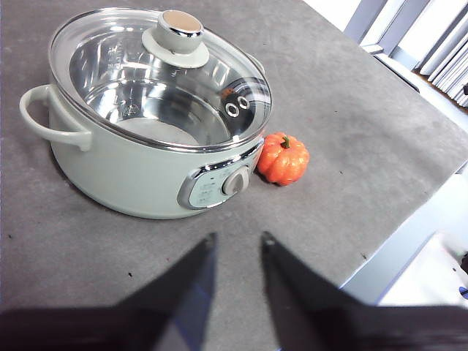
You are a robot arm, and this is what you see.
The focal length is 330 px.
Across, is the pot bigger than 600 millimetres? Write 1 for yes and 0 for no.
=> 0
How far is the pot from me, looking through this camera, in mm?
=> about 317 millimetres
